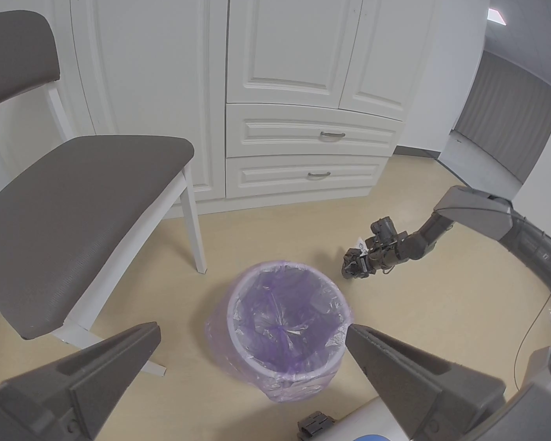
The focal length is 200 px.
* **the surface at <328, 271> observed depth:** 28.3 in
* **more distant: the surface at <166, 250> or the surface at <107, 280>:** the surface at <166, 250>
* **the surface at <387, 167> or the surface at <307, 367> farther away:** the surface at <387, 167>
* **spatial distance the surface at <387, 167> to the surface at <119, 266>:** 69.3 in
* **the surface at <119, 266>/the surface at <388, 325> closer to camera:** the surface at <119, 266>
